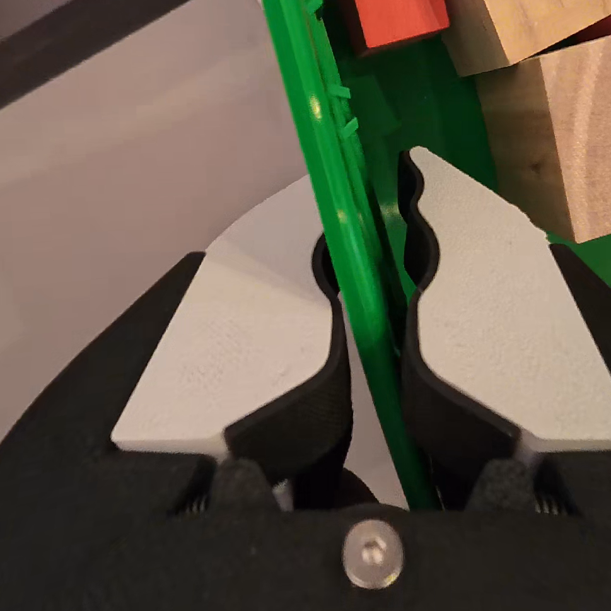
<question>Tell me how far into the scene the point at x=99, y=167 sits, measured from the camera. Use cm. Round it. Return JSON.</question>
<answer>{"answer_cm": 40}</answer>
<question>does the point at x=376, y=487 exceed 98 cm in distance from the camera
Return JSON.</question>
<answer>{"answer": false}</answer>
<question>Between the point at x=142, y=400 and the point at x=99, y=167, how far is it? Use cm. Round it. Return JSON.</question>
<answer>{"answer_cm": 38}</answer>
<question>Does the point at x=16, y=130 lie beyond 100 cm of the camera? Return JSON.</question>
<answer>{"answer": false}</answer>
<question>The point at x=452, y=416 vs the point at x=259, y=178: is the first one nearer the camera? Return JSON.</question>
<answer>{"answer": true}</answer>
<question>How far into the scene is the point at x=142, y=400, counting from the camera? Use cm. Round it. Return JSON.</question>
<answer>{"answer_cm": 7}</answer>
